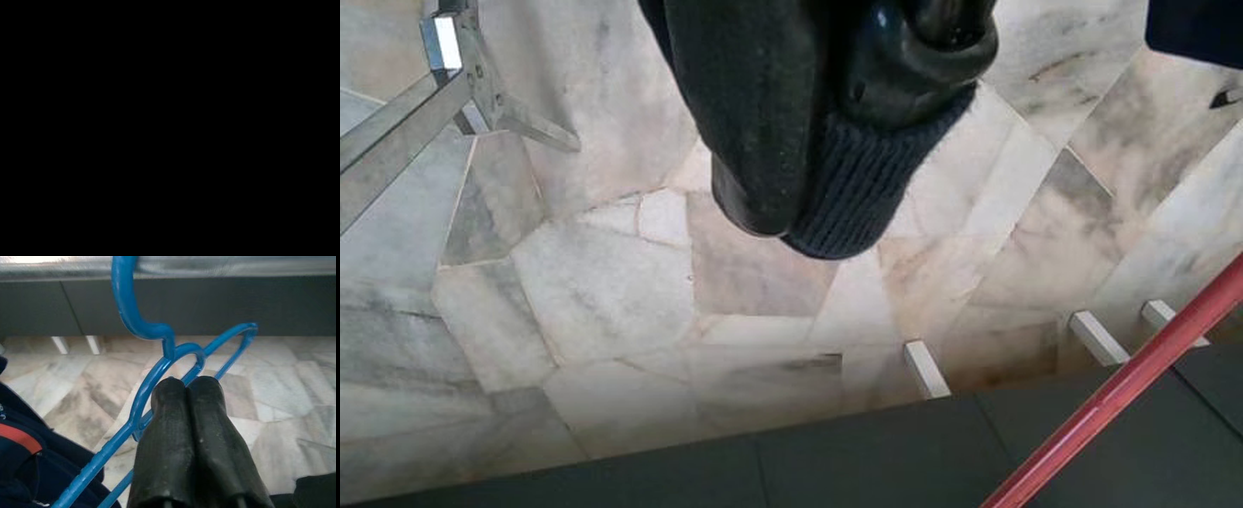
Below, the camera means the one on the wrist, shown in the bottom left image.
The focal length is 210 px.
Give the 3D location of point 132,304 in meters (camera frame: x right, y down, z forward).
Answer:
(-0.012, -0.026, 0.071)

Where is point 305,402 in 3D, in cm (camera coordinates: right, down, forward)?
(54.2, 8.2, 82.7)

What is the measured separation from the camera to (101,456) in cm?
11.4

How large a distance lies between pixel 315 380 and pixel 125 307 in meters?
1.028

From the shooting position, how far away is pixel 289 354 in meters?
0.948

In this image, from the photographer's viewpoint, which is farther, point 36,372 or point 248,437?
point 36,372

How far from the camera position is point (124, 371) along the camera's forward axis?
3.056 feet

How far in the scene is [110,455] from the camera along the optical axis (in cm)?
11.3

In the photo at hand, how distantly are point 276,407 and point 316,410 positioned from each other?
0.148m

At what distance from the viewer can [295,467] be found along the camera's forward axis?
66.8 cm

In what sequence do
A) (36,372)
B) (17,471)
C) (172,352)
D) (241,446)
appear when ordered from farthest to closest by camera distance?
(36,372)
(17,471)
(172,352)
(241,446)

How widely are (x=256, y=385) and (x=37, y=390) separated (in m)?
0.938

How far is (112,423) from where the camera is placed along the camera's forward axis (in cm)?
80.6

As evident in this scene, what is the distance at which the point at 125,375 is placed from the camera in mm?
920

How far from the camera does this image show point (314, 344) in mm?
977

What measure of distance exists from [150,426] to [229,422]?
0.026 m

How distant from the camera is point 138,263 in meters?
0.078

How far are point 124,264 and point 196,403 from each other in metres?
0.052

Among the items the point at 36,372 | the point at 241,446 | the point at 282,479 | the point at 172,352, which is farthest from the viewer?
the point at 36,372

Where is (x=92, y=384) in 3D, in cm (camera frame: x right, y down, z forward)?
(-33.1, 0.8, 90.5)

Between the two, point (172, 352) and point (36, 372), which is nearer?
point (172, 352)

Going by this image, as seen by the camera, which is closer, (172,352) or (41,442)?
(172,352)
